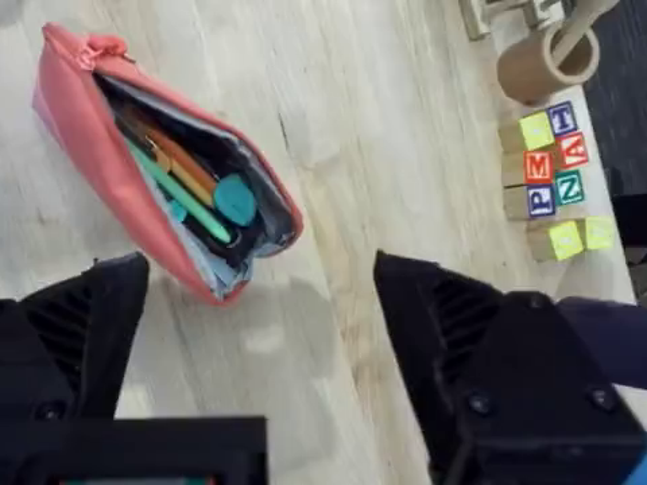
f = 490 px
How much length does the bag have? approx. 0.210 m
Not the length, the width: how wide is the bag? approx. 0.090 m
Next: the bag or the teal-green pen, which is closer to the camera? the bag
